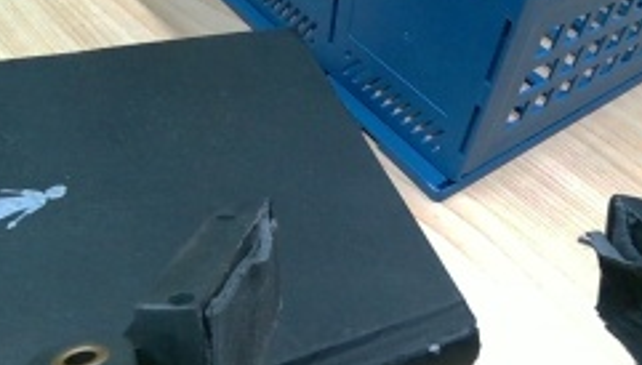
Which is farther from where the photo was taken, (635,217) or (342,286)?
(342,286)

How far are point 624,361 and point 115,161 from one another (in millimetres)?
181

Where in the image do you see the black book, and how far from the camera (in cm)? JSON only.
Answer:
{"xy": [70, 235], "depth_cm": 16.2}

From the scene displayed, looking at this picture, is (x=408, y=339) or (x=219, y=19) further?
(x=219, y=19)

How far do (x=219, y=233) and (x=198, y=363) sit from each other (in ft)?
0.07

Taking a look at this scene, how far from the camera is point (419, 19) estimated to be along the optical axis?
0.689 ft

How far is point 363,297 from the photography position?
15.6 cm

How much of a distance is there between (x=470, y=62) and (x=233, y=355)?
0.15 m

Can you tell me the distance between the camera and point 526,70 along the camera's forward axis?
20.4 cm

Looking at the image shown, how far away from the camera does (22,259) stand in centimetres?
15.6

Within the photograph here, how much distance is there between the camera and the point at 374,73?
0.24 metres

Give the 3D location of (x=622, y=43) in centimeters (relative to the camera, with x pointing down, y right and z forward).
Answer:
(-6.3, 13.7, 25.0)

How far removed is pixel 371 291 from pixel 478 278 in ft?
0.23

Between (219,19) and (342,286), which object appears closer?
(342,286)

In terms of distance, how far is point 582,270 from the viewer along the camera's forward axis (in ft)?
0.71

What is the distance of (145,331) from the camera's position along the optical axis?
0.234 ft

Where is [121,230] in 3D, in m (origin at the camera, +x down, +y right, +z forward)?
(0.013, -0.053, 0.164)

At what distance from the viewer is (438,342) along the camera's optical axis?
0.489ft
